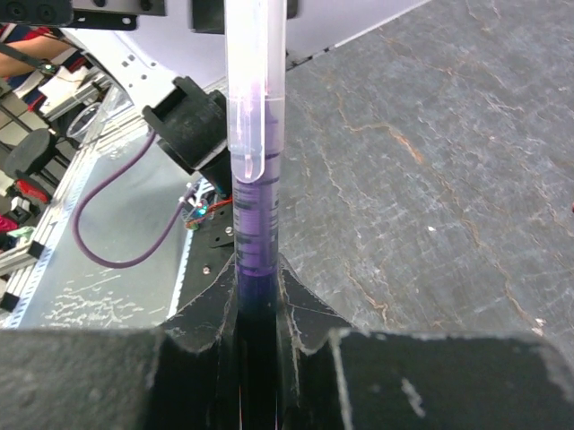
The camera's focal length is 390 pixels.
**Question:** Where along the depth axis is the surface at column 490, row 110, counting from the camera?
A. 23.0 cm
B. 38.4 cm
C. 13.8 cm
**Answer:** B.

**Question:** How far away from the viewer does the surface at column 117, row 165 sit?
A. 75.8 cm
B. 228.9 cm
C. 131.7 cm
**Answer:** A.

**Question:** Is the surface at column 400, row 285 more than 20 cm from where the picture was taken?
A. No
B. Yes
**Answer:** B.

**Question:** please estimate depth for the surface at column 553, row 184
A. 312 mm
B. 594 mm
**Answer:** A.

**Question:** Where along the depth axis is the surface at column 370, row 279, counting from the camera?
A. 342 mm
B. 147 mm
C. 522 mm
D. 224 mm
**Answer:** A.

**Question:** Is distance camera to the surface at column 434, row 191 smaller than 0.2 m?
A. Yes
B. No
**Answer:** B.

